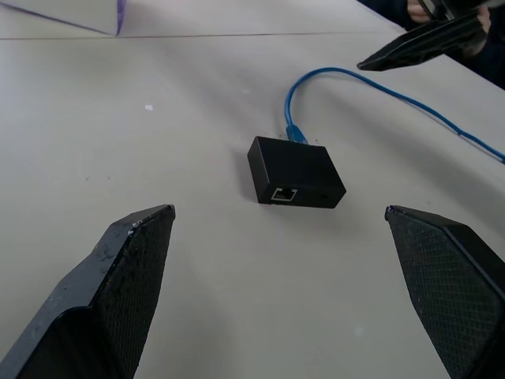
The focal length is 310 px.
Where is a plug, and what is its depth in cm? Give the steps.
Pixel: (293, 173)
Endpoints: (250, 169), (339, 175)
Size in pixels = √((339 - 250)² + (175 - 169)²) = 89 px
Actual size ≈ 5.9 cm
Depth = focal length · actual size / size in pixels = 310 · 5.9 / 89 = 20.6 cm
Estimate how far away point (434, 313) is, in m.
0.076
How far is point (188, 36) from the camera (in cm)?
31.1
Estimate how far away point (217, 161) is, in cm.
21.1
